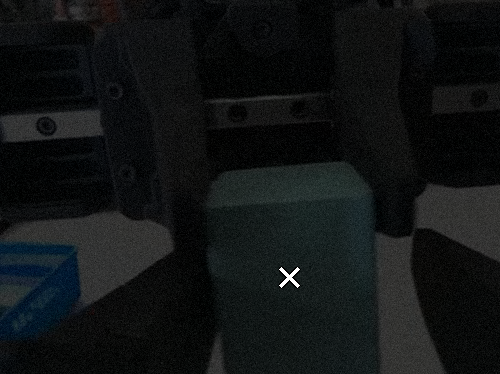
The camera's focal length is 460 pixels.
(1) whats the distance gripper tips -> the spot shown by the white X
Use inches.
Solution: About 0.9 in
